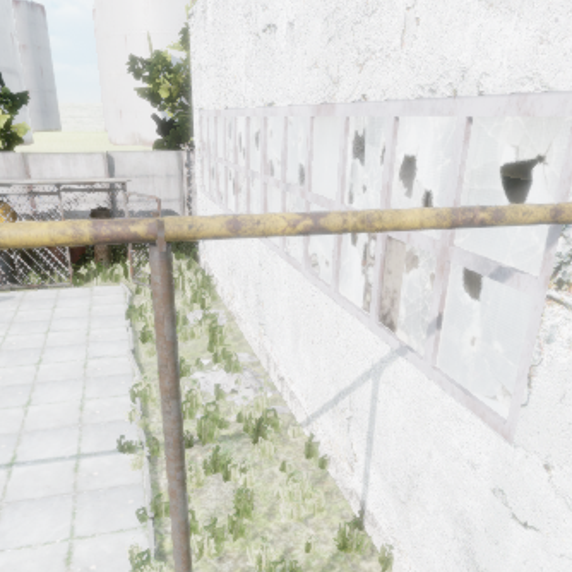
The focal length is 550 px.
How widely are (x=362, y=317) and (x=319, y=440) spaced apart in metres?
2.70

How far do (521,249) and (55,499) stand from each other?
32.6 feet

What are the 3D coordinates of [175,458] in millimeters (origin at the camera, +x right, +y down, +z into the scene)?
(-679, 1065, 3211)

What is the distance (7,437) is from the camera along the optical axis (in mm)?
8937

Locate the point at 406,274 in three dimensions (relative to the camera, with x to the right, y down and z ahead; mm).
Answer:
(1284, -72, 6017)

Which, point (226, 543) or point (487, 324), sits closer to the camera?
point (487, 324)

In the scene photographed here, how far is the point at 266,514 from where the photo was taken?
7.22 meters

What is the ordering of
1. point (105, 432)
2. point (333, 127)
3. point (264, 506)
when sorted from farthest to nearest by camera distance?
point (333, 127) → point (105, 432) → point (264, 506)

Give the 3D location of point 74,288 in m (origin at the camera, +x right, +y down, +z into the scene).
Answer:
(-6.78, 0.19, 17.45)

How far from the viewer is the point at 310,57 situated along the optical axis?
26.8 feet

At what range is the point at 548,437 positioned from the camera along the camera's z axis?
12.6ft

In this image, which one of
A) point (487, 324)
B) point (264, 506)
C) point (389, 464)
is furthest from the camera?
point (264, 506)

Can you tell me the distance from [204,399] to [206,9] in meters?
10.7

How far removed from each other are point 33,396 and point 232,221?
9.15m

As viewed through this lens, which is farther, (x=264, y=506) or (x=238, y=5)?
(x=238, y=5)

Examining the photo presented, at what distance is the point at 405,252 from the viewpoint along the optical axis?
234 inches

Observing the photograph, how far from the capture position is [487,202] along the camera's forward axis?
43.9ft

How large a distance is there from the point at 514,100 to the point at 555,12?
1.88ft

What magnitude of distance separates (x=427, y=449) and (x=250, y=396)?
221 inches

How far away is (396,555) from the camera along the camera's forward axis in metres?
6.14

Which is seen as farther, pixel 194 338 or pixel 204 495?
pixel 194 338

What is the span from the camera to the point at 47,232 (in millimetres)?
2684

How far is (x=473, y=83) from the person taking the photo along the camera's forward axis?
4647 millimetres
